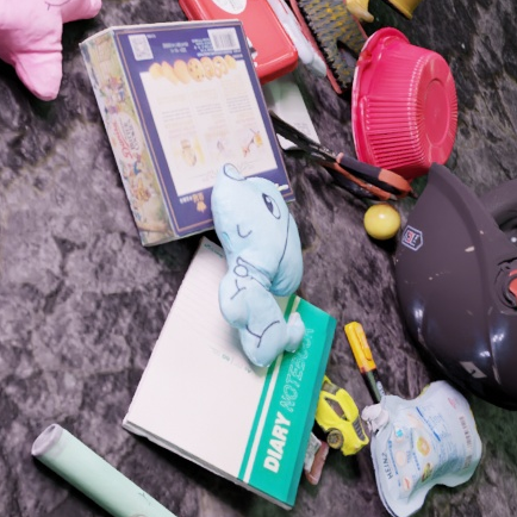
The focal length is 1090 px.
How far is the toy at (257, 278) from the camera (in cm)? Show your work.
Edge pixels: (250, 176), (266, 367)
True size parallel to the image plane ≈ 16.3 cm
Size in pixels = sqrt((266 - 250)^2 + (367 - 176)^2) = 192 px
Distance = focal length * true size / size in pixels = 1090 * 16.3 / 192 = 92.5 cm
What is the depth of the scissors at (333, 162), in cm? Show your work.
Edge pixels: (271, 123), (414, 195)
True size parallel to the image plane ≈ 16.3 cm
Size in pixels = sqrt((414 - 271)^2 + (195 - 123)^2) = 160 px
Distance = focal length * true size / size in pixels = 1090 * 16.3 / 160 = 111.0 cm
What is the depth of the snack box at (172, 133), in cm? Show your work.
Edge pixels: (135, 24), (202, 233)
True size parallel to the image plane ≈ 19.5 cm
Size in pixels = sqrt((202 - 135)^2 + (233 - 24)^2) = 219 px
Distance = focal length * true size / size in pixels = 1090 * 19.5 / 219 = 97.1 cm
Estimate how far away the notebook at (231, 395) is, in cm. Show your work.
Edge pixels: (295, 295), (212, 473)
True size parallel to the image plane ≈ 16.3 cm
Size in pixels = sqrt((295 - 212)^2 + (473 - 295)^2) = 196 px
Distance = focal length * true size / size in pixels = 1090 * 16.3 / 196 = 90.6 cm
